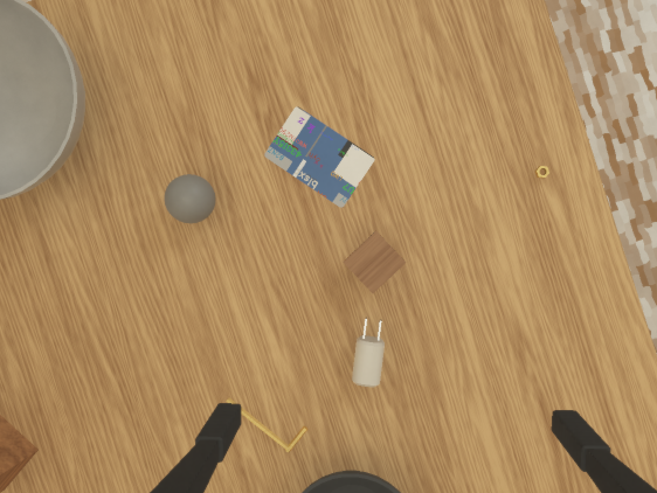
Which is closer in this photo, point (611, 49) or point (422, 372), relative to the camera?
point (422, 372)

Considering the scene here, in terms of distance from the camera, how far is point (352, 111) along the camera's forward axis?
1.412 ft

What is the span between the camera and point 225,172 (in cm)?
44.4

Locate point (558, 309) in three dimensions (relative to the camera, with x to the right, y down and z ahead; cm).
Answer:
(20.2, 5.5, 42.1)

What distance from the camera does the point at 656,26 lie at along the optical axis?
984 millimetres

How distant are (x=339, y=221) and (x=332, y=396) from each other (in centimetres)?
16.0

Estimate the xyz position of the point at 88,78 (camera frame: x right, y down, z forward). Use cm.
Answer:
(-22.1, -15.5, 45.2)

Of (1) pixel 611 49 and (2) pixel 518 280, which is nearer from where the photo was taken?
(2) pixel 518 280

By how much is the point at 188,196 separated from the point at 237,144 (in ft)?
0.235

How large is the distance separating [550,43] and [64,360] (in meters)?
0.526

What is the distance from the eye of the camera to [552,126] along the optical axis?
16.32 inches

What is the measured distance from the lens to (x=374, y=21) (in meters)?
0.425

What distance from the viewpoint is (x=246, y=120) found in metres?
0.440

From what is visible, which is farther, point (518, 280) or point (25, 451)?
point (25, 451)

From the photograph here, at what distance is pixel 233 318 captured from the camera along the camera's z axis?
449 millimetres

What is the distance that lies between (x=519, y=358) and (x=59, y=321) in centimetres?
42.6

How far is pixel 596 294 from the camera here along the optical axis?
0.417m
